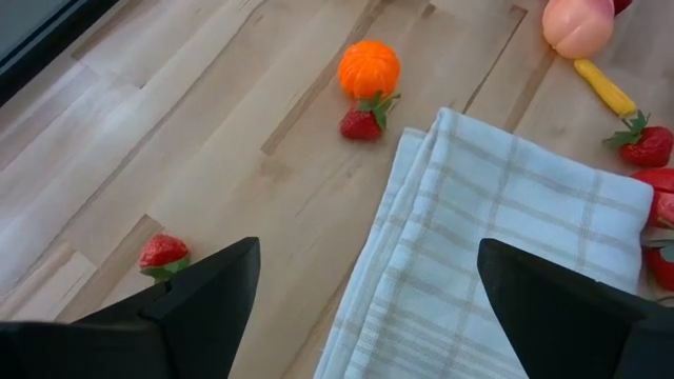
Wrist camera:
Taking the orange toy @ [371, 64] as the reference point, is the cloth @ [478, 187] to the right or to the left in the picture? Right
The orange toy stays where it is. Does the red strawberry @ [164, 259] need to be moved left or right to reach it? Right
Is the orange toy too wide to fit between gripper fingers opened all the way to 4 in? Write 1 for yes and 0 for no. 0
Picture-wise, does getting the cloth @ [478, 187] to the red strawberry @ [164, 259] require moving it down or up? Down
